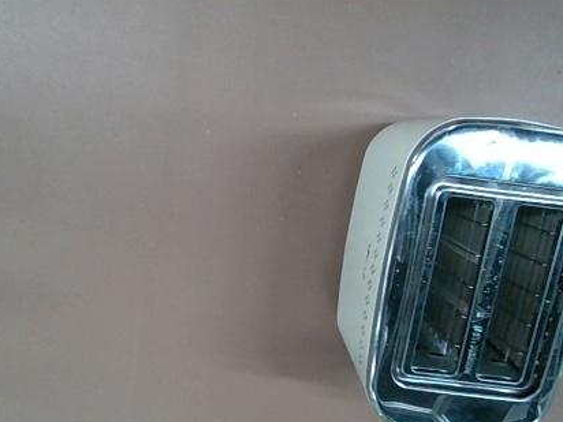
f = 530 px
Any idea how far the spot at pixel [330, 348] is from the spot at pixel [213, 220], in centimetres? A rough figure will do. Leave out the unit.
20
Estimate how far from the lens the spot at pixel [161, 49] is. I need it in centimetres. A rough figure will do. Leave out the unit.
54
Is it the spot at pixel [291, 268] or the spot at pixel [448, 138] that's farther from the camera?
spot at pixel [291, 268]
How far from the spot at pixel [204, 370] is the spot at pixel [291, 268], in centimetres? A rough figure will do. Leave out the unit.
16
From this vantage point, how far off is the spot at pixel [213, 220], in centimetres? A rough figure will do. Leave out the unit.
57
